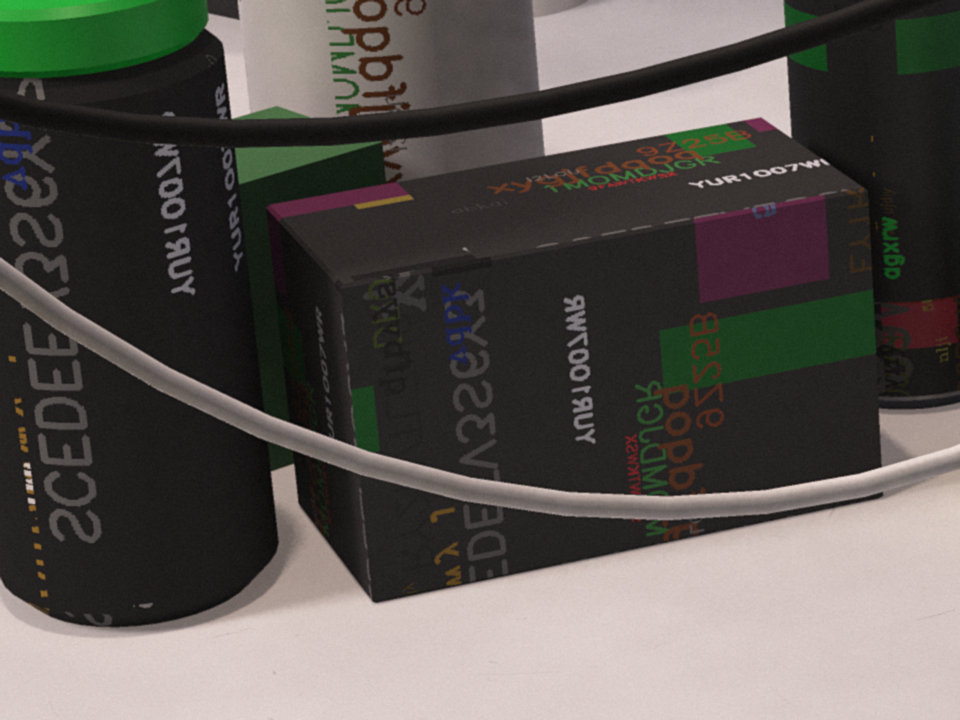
Range to the spot at pixel (191, 570) (centimetres)?
Seen from the camera, the spot at pixel (191, 570) lies at a depth of 85.1 cm.

If I'm looking through this camera, how far away is the box seen at (577, 345) (centimetres)?
Measured from the camera, the box seen at (577, 345) is 85.4 cm away.

Could you estimate how far the spot at pixel (686, 542) is from the camera (centimetres)?
The range from the camera to the spot at pixel (686, 542) is 87.7 cm.

